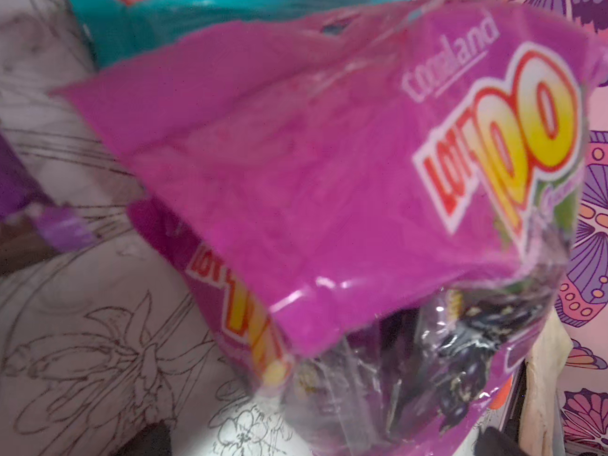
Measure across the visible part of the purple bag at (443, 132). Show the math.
Physical size ≈ 12.2 cm
Edge pixels: (211, 328), (570, 25)
Size in the image = √((570 − 211)² + (328 − 25)²) = 470 px
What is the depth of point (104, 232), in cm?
8.9
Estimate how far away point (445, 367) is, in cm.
9.9
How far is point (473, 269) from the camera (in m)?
0.06
